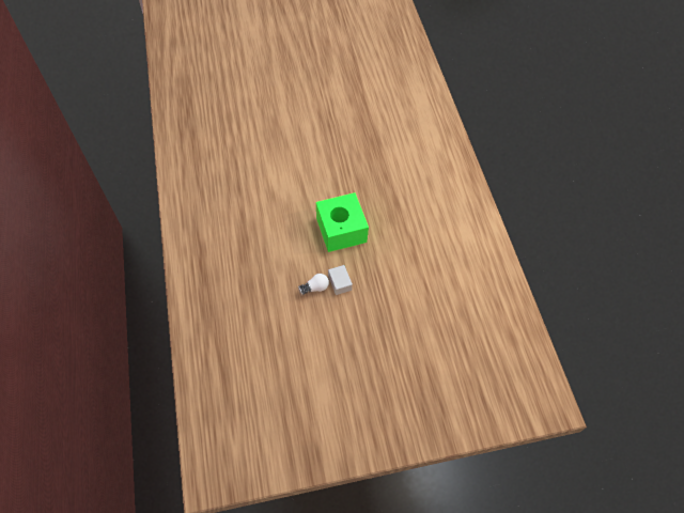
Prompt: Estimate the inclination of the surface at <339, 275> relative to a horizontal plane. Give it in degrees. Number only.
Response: 0

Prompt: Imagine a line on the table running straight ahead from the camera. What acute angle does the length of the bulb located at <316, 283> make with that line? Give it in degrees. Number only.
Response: 61

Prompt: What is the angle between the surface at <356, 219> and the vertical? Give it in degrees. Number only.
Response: 90

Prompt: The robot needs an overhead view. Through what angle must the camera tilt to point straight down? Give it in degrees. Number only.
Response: 30

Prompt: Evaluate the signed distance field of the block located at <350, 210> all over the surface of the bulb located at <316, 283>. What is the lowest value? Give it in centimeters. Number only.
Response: 5.0

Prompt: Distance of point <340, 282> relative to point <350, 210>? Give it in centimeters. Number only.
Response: 12.2

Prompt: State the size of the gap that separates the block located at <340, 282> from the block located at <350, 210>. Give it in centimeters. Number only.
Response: 4.0

